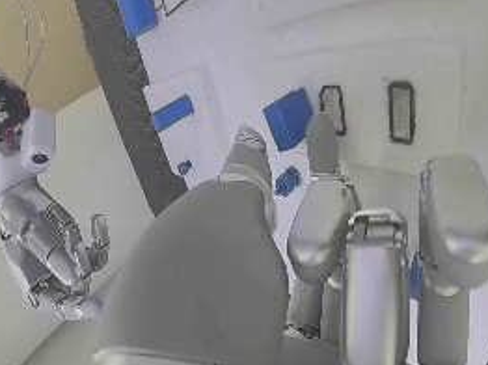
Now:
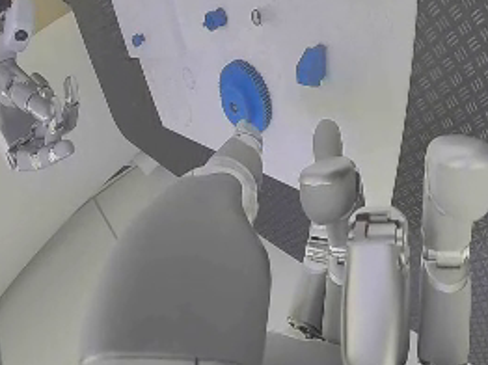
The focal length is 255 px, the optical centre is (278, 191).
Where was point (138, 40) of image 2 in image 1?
[184, 167]
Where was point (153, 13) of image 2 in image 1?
[203, 147]
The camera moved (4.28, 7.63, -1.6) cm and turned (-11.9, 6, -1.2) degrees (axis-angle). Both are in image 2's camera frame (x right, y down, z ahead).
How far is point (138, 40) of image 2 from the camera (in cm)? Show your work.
In image 1: (184, 167)
Lens distortion: too large to triangulate
Estimated depth ~ 27.1 cm
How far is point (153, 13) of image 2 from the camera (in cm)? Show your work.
In image 1: (203, 147)
Lens distortion: too large to triangulate
Estimated depth ~ 23.9 cm
